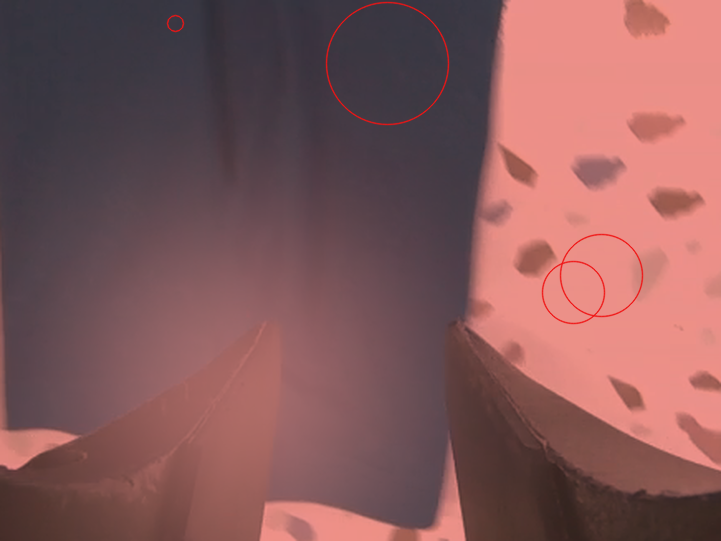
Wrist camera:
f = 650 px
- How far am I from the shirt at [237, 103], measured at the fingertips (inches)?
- Estimated at 5.8 inches.
